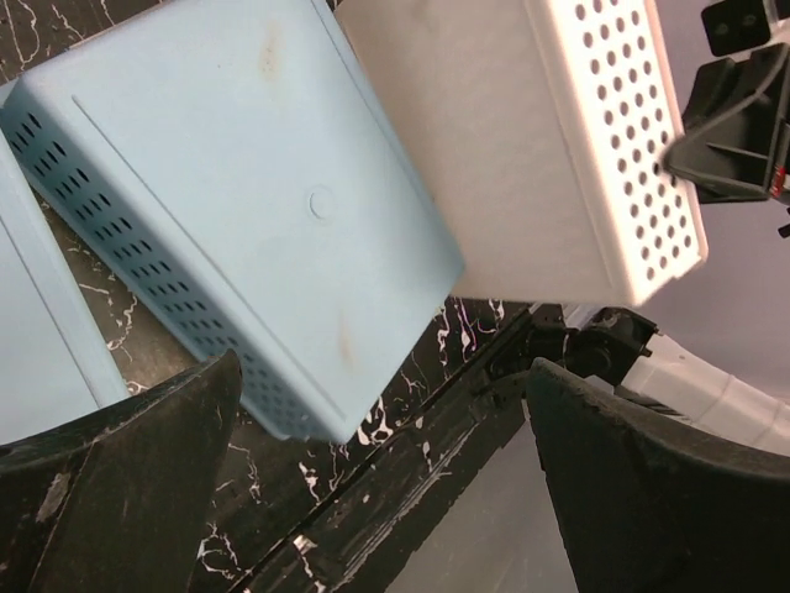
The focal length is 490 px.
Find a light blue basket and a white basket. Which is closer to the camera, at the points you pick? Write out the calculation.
Light blue basket: pixel (212, 141), depth ≈ 26.1 cm
White basket: pixel (533, 111), depth ≈ 29.1 cm
Comparison: 26.1 < 29.1
Closer to the camera: light blue basket
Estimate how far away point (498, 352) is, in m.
0.601
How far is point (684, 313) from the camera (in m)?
0.793
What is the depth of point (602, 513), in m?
0.094
